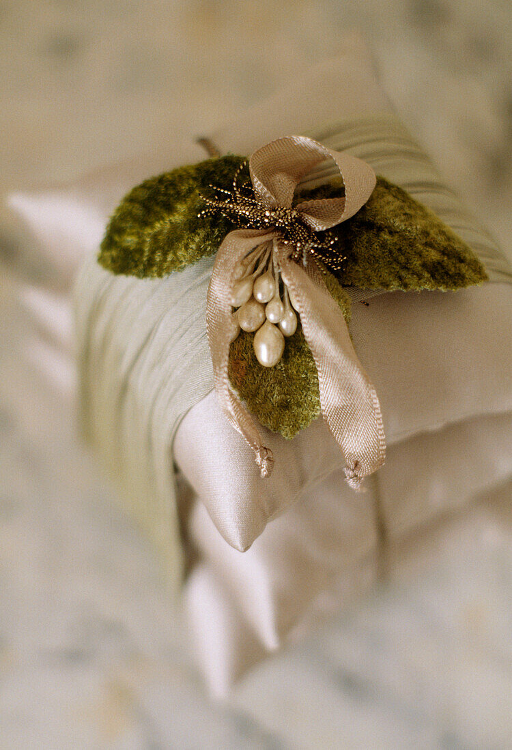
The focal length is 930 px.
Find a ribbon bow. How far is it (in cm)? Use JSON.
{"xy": [308, 301], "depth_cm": 25.6}
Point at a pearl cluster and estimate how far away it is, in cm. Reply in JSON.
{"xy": [263, 305], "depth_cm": 26.7}
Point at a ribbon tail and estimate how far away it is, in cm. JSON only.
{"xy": [222, 337], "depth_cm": 25.9}
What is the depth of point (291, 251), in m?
0.268
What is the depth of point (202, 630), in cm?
33.9
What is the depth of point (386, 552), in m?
0.349
